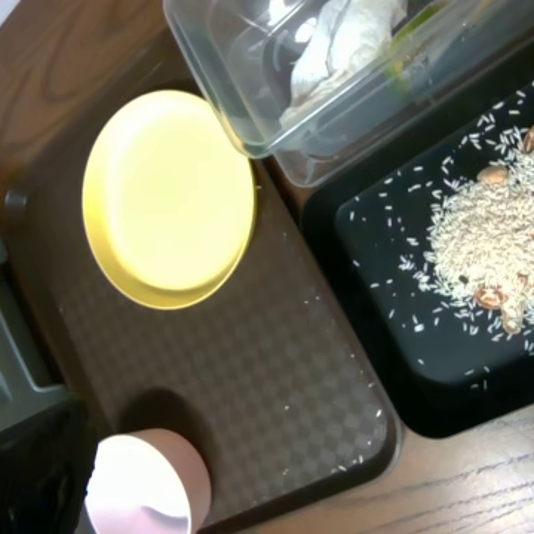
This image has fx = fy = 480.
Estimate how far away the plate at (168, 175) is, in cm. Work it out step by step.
Real size: about 17.8 cm
Edges: (110, 121), (221, 284)
Size in the image = sqrt((221 - 110)^2 + (284 - 121)^2) = 197 px
Depth = focal length * real size / size in the image = 480 * 17.8 / 197 = 43.4 cm
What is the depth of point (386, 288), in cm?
35.8
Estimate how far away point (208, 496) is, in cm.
42.3
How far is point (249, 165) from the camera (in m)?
0.38
